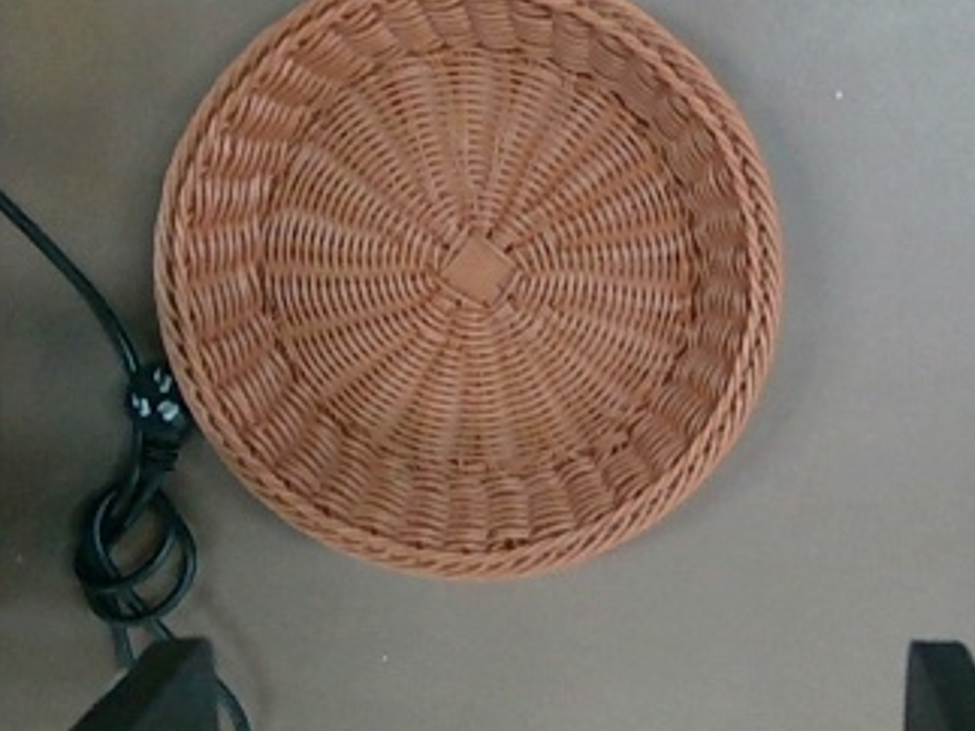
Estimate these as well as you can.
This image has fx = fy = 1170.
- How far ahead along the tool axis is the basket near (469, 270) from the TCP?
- 42.9cm
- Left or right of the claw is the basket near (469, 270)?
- left
